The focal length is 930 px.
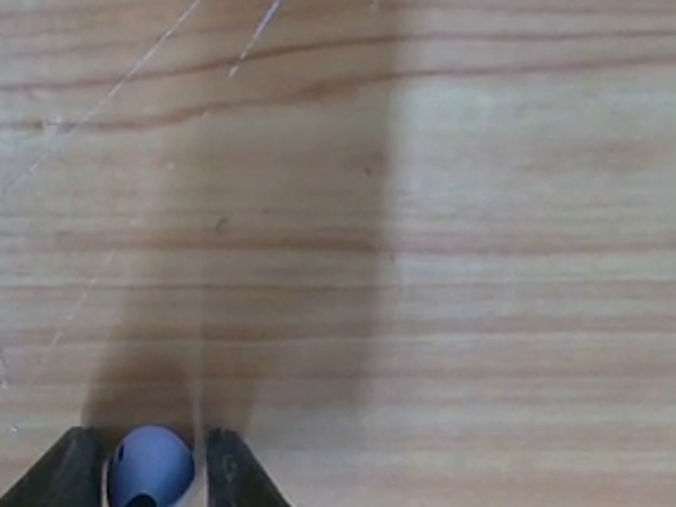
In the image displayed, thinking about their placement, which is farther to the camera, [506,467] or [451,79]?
[506,467]

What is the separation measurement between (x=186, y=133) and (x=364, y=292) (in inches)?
1.38

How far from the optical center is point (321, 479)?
0.500 feet

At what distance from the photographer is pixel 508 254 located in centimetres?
13.6

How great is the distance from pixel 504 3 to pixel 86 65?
0.053 m

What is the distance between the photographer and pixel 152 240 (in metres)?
0.130

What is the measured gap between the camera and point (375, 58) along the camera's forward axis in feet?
0.401

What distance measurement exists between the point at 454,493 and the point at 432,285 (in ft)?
0.132

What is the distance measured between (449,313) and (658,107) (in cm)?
3.9

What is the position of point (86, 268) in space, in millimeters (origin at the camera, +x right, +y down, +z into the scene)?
(-37, 2, 131)

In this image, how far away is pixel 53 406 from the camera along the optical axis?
141mm

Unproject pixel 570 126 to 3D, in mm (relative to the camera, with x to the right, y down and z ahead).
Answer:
(30, -16, 129)

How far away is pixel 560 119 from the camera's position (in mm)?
128

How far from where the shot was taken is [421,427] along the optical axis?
0.489ft

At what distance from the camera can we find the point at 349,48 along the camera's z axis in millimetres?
121

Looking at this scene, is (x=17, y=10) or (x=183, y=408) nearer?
(x=17, y=10)

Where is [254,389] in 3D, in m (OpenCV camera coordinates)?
(-0.013, 0.021, 0.143)

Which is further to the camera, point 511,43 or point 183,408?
point 183,408

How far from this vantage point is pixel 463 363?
0.144 metres

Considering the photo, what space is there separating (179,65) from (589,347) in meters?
0.074
